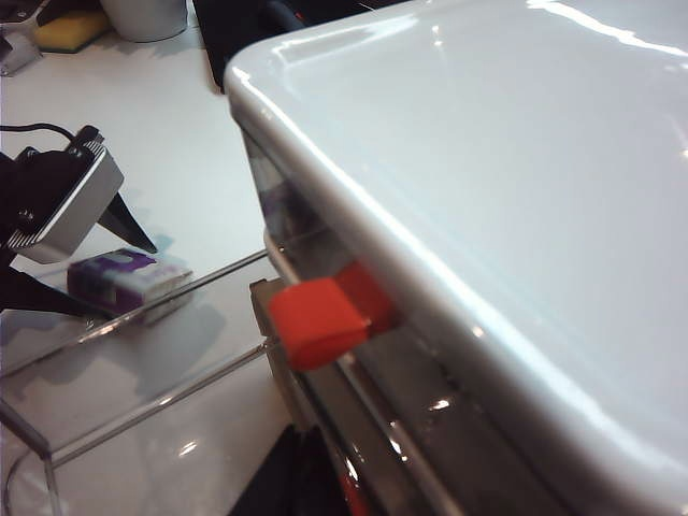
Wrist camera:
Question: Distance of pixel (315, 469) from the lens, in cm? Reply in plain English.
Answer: Its depth is about 8.4 cm.

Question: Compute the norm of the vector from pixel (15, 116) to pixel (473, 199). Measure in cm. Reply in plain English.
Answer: About 75.0 cm apart.

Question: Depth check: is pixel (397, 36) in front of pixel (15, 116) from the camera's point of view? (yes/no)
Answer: yes

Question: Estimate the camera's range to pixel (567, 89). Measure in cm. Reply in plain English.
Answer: Close to 10.5 cm.

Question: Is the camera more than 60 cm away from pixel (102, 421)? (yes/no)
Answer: no

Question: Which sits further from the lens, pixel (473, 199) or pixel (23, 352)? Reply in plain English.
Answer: Pixel (23, 352) is the more distant one.

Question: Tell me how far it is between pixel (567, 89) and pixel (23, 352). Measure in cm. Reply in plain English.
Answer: The distance is about 40.8 cm.

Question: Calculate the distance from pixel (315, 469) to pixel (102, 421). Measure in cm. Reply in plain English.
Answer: The distance is about 29.5 cm.

